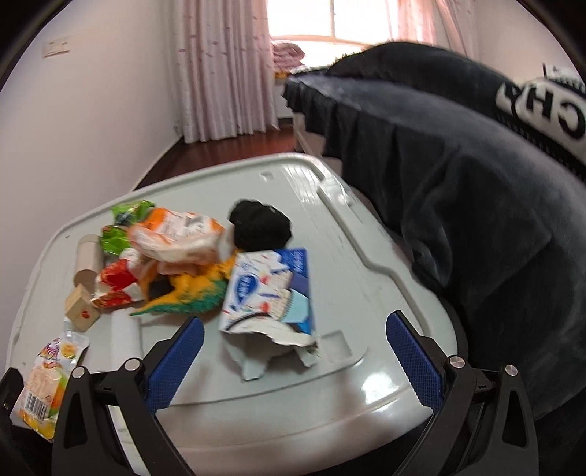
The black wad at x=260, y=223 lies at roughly 201 millimeters from the camera.
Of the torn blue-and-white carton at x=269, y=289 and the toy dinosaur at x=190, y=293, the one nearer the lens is the torn blue-and-white carton.
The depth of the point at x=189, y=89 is 1313 millimeters.
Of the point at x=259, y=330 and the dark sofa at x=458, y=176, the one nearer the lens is the point at x=259, y=330.
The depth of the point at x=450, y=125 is 166 millimeters.
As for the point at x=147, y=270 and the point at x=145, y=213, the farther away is the point at x=145, y=213.
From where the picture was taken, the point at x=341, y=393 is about 138 millimeters away.
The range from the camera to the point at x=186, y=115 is 1471 millimeters.
